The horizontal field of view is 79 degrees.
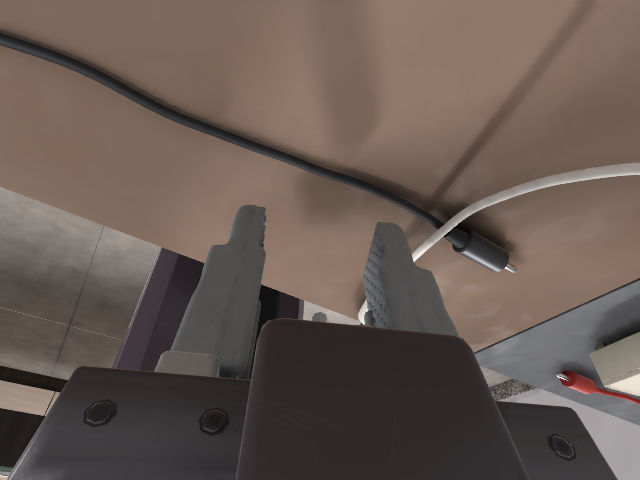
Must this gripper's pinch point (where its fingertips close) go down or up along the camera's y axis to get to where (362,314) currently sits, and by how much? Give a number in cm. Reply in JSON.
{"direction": "down", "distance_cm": 4.2}

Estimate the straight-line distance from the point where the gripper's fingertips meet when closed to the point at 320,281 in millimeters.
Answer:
64

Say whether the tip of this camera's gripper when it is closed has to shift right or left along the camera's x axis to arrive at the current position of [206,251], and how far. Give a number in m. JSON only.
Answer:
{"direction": "left", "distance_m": 0.057}

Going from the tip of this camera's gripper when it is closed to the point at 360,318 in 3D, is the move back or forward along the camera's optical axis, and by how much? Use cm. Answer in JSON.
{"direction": "forward", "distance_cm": 7.2}

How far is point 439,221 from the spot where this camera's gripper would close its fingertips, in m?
0.06

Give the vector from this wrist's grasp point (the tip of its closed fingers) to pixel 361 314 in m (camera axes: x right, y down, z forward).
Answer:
(0.025, 0.042, 0.070)

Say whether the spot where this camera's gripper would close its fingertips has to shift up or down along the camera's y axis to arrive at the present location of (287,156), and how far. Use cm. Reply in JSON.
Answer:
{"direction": "up", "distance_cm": 3.4}

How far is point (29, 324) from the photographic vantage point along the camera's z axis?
6.309 ft

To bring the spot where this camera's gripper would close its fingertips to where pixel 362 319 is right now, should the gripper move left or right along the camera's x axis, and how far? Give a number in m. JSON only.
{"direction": "right", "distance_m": 0.026}

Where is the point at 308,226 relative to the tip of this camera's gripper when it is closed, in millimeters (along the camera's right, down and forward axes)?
(-4, -8, 27)

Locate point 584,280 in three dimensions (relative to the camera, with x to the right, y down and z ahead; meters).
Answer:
(0.143, 0.022, 0.212)

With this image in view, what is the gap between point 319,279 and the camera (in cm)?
21.7

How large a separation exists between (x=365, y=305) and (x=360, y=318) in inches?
0.48

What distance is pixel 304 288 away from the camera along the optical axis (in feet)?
0.73

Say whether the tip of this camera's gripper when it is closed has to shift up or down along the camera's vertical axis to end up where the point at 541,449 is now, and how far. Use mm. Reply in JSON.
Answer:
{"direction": "down", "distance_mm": 35}

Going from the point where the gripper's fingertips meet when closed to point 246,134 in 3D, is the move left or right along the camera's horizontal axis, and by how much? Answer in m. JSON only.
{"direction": "left", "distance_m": 0.027}

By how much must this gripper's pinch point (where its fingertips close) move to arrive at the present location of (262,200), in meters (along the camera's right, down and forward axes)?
(-0.024, -0.019, 0.015)

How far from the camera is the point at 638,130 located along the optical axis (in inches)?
5.62
